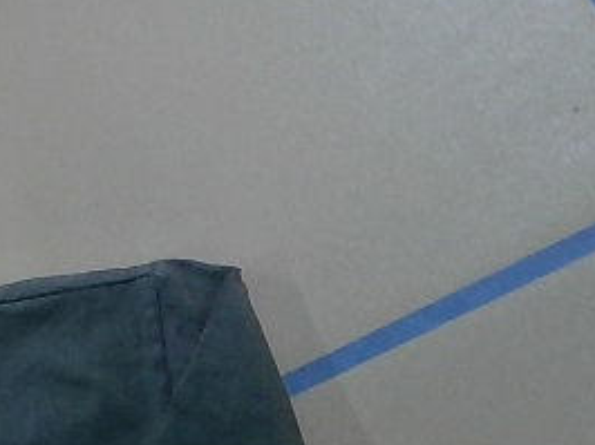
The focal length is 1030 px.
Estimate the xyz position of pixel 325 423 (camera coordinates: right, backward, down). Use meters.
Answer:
(0.011, -0.407, 0.079)

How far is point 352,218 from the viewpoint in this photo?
43.9 cm

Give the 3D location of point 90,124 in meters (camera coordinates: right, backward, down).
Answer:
(-0.102, -0.505, -0.049)

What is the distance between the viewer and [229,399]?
41.1cm

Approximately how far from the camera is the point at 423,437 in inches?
15.46

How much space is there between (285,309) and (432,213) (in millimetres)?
72

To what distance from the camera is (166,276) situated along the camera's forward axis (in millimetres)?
447

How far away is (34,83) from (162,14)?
7.6 cm

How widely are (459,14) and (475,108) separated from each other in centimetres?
4.8

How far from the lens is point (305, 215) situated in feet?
1.465

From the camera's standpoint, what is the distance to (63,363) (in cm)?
44.5

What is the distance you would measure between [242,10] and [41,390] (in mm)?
204

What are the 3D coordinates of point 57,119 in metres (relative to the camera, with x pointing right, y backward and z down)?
(-0.121, -0.513, -0.052)

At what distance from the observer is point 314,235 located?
0.441m

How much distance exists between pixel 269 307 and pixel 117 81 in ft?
0.496

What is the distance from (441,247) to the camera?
0.421 m

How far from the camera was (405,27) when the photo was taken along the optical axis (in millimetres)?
468
